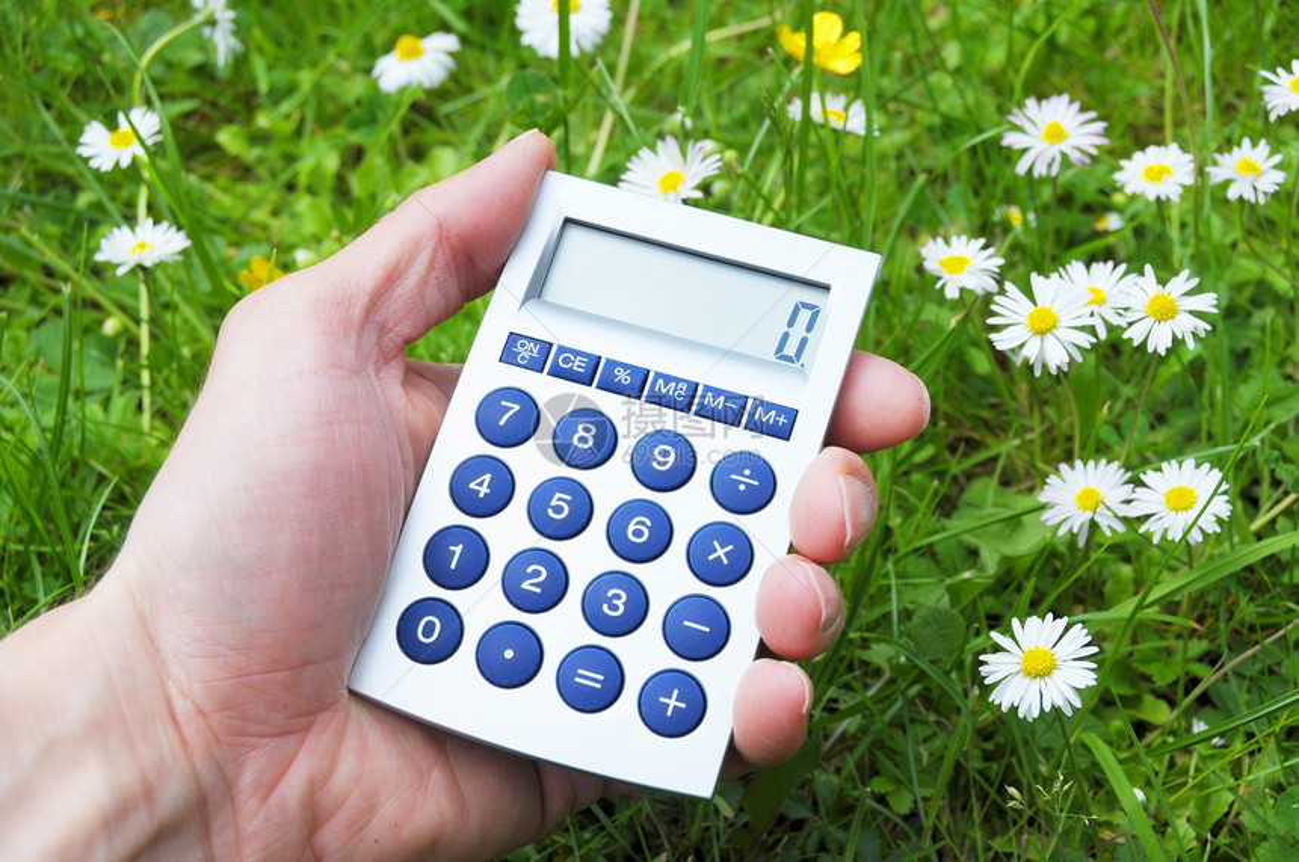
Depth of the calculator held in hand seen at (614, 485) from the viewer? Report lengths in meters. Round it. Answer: 0.34 meters
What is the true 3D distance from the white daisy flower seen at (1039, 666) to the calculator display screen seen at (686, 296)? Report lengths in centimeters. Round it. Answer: 10 centimeters
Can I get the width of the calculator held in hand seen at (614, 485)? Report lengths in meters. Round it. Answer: 0.07 meters
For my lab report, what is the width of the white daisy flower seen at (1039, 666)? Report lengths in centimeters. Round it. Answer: 2 centimeters
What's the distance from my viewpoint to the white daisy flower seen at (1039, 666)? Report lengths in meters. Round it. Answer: 0.32 meters
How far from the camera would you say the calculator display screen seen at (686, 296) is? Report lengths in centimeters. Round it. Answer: 34 centimeters
